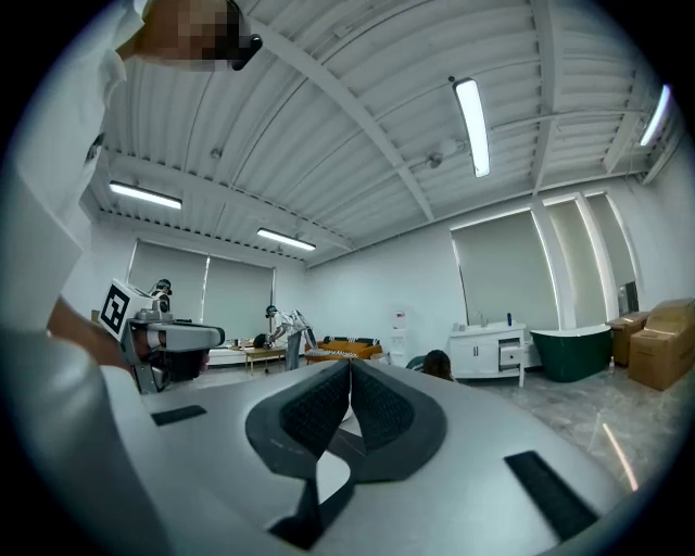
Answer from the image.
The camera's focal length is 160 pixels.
camera proximity the spot at pixel (257, 215) vs the spot at pixel (379, 146):
the spot at pixel (379, 146)
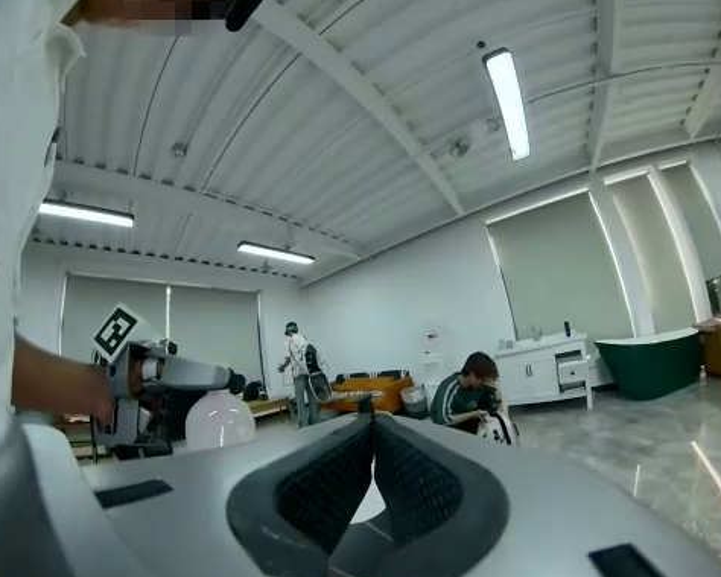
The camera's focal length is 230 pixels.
camera proximity the spot at pixel (531, 221) vs the spot at pixel (216, 291):
the spot at pixel (531, 221)
